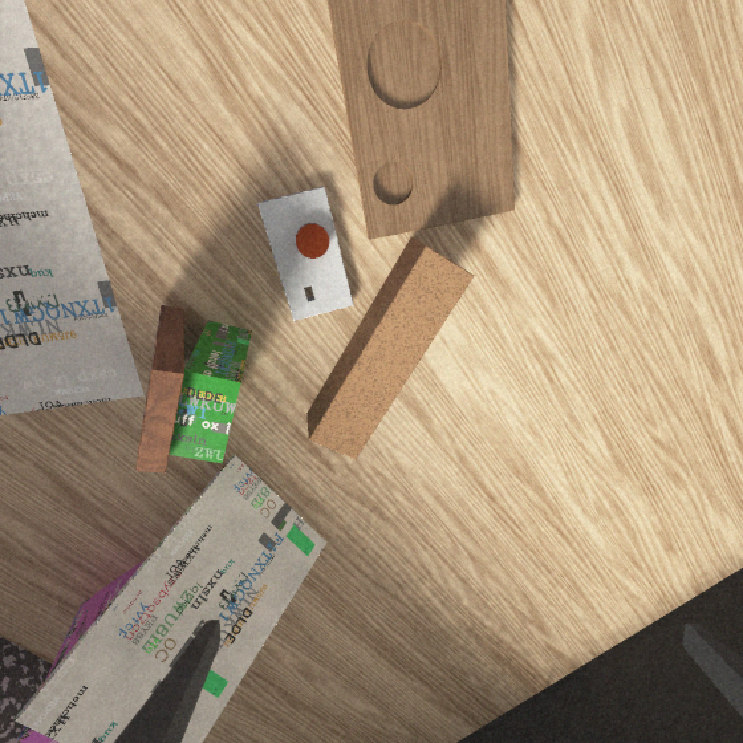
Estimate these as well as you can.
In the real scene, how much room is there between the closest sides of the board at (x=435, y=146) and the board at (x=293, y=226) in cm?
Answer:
2.5
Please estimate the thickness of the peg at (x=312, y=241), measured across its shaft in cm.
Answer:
2.6
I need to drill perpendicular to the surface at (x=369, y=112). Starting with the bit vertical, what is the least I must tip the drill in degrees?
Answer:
0
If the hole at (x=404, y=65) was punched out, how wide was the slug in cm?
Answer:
5.4
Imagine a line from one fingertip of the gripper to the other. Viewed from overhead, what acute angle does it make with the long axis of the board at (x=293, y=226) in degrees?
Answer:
76
